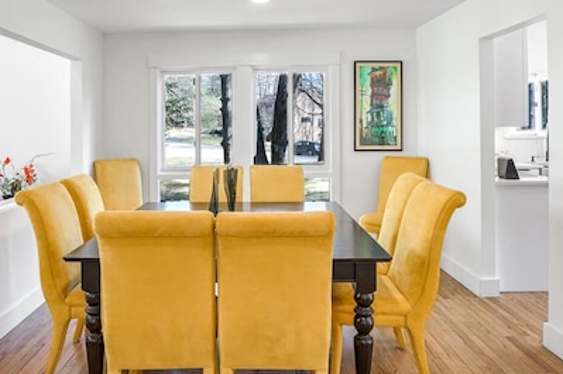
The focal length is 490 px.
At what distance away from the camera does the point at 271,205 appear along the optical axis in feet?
11.8

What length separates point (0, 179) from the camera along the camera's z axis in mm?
4312

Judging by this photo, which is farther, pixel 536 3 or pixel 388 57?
pixel 388 57

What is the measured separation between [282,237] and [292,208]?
63.3 inches

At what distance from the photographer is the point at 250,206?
11.6 feet

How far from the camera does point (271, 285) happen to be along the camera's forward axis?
6.31ft

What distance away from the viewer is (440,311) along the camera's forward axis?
364 cm

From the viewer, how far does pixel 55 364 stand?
8.64ft

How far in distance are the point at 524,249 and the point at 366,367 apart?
2.31 m

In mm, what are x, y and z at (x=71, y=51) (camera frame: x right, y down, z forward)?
(-1827, -1176, 4074)

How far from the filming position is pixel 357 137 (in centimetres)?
509

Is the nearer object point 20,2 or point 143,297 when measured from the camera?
point 143,297

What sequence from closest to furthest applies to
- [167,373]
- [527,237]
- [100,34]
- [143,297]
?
[143,297] → [167,373] → [527,237] → [100,34]

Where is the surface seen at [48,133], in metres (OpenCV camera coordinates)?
(-2.18, -0.50, 4.44)

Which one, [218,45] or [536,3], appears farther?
[218,45]

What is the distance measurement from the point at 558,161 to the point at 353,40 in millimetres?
2647

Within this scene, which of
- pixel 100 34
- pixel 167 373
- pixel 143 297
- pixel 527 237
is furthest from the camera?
pixel 100 34

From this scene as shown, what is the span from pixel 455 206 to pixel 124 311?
1.52 meters

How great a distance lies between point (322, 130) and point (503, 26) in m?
2.16

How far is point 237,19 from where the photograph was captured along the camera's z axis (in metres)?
4.38

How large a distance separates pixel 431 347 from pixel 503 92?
6.97 ft

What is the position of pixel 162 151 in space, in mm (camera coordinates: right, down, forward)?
(-1289, -387, 5232)

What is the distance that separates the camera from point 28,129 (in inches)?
173
